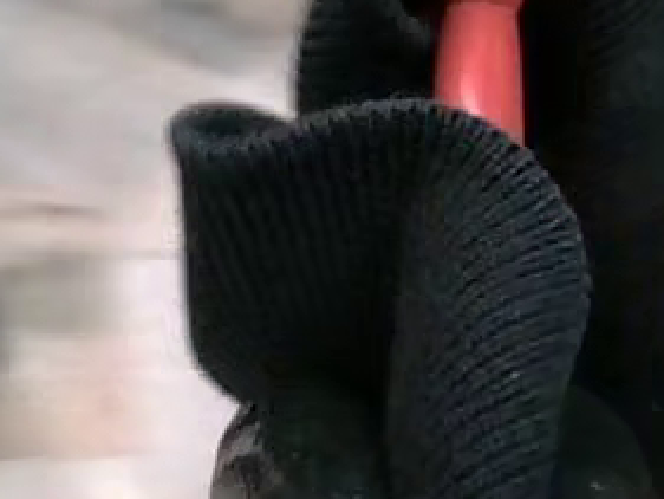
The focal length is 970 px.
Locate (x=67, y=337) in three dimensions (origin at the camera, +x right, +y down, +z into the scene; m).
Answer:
(-0.254, 0.086, 0.929)

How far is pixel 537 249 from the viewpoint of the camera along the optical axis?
70mm

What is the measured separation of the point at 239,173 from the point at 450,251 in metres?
0.021

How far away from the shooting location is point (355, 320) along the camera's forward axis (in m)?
0.087

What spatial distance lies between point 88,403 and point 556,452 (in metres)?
0.868

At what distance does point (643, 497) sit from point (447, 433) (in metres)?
0.014

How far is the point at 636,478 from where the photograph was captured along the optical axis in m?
0.065

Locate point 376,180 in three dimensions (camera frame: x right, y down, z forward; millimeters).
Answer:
(4, -5, 79)

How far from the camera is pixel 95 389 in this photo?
0.896 metres

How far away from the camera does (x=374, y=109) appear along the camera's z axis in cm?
7.6

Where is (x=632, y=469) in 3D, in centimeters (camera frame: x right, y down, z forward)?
(2.1, 1.5, 6.5)

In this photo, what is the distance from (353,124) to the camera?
3.04 inches

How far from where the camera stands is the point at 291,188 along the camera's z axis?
0.268ft

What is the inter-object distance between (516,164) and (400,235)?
12mm

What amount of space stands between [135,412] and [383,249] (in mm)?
833

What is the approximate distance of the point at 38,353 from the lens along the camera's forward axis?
3.017ft

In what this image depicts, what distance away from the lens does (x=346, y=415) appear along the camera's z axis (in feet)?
0.236

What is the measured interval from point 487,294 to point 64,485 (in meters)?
0.838
